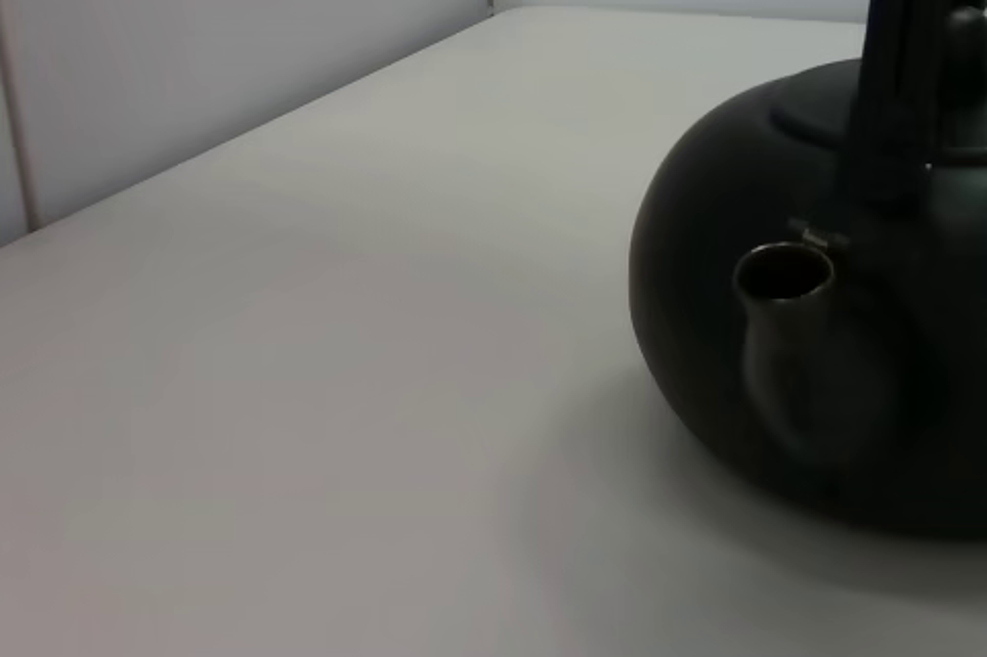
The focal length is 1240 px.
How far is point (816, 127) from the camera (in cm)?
27.4
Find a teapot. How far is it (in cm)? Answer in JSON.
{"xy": [873, 242], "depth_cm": 24.6}
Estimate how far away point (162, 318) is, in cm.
40.5
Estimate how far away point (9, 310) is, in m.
0.419
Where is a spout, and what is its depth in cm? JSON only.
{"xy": [818, 373], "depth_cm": 22.8}
